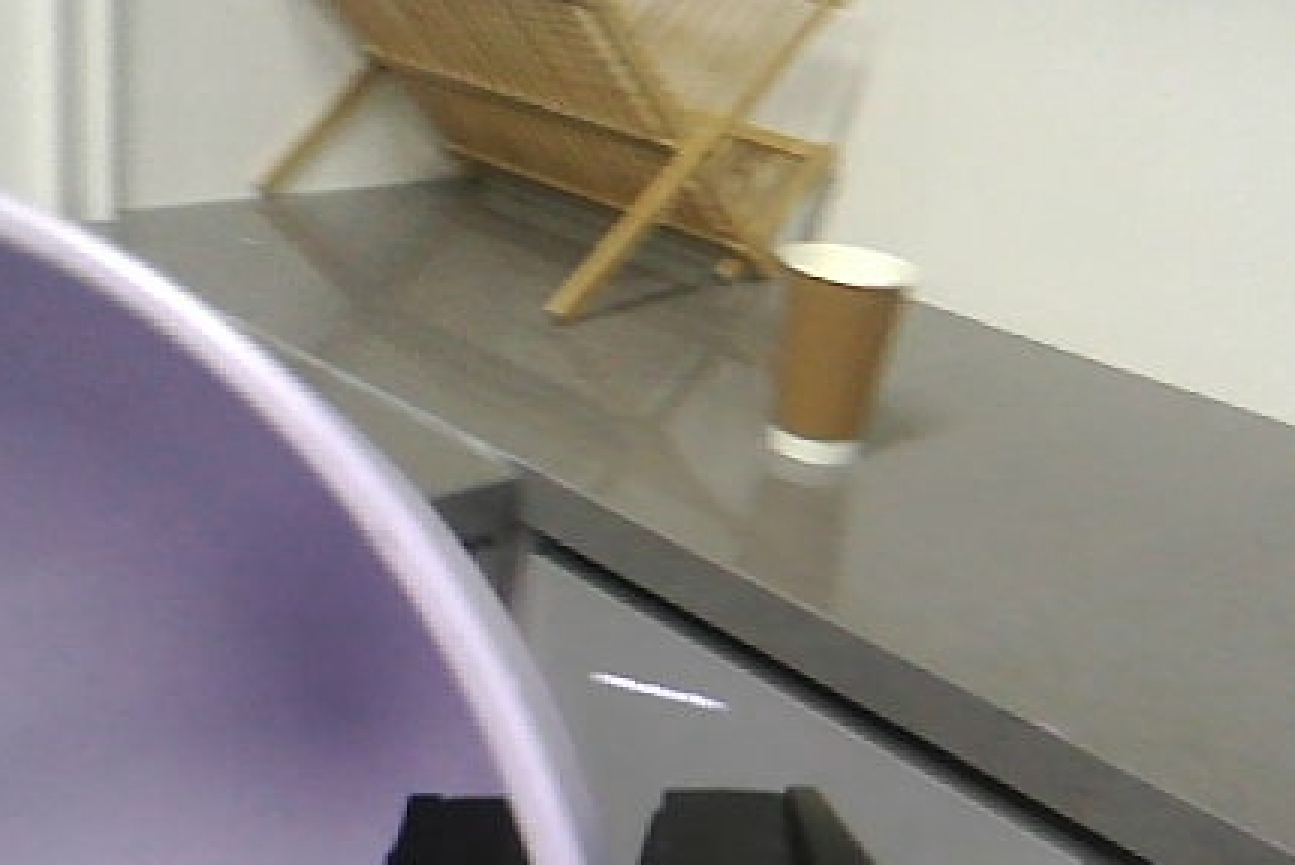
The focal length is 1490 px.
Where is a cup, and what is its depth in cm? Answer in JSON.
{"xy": [841, 287], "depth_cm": 95.1}
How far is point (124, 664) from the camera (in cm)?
15.8
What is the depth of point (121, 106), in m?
1.351
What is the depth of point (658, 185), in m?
1.247
